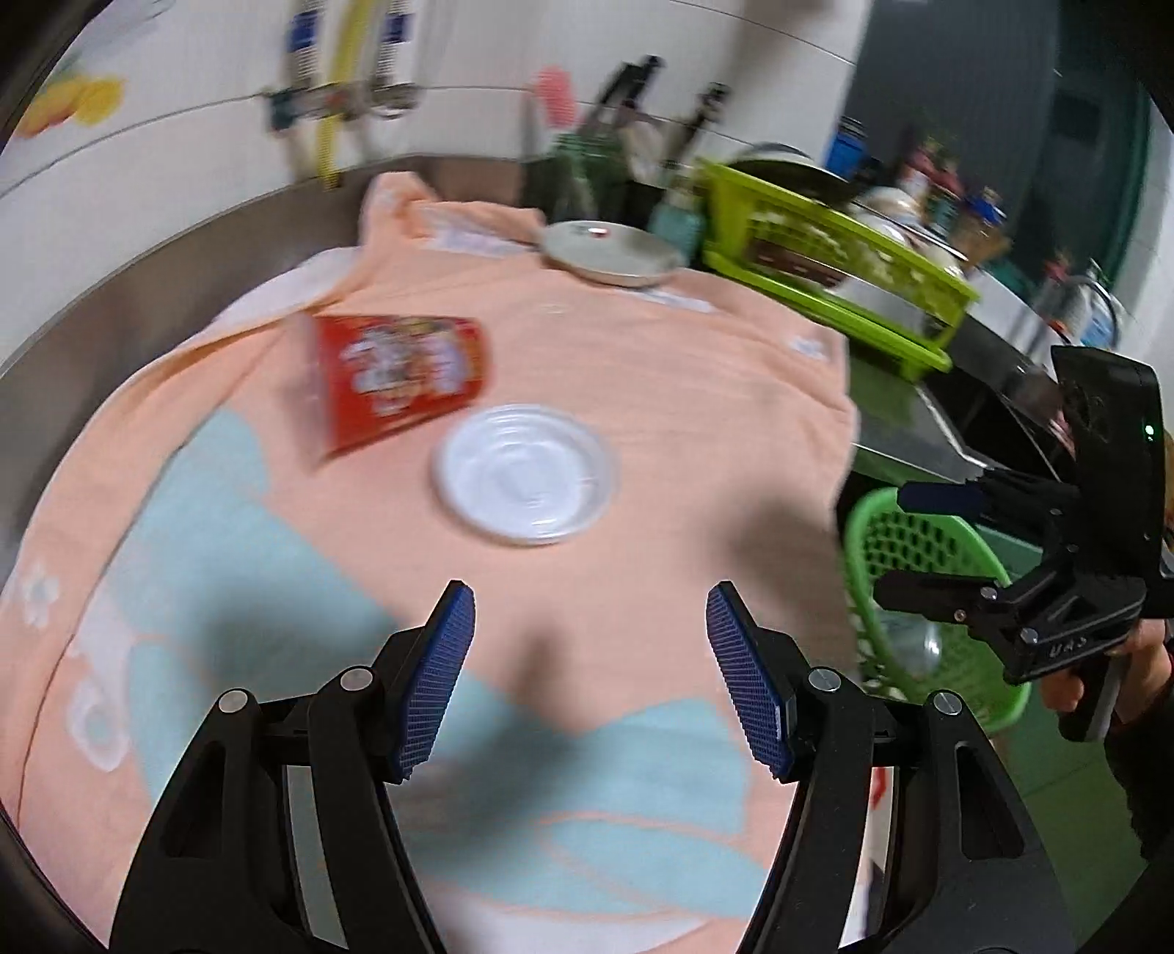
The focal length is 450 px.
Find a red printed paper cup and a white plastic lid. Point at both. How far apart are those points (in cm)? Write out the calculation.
Red printed paper cup: at (399, 374), depth ≈ 21.8 cm
White plastic lid: at (525, 474), depth ≈ 24.8 cm
Offset across the image ≈ 8.3 cm
Depth offset = 24.8 - 21.8 = 3.0 cm
Distance = sqrt(offset across the image^2 + depth offset^2) = sqrt(8.3^2 + 3.0^2) = 8.8 cm
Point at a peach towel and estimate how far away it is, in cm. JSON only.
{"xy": [696, 412], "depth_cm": 33.3}
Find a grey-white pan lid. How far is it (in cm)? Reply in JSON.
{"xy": [610, 252], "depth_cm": 54.6}
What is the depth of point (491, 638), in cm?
18.4
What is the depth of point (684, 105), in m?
0.568
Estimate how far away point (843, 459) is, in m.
0.363
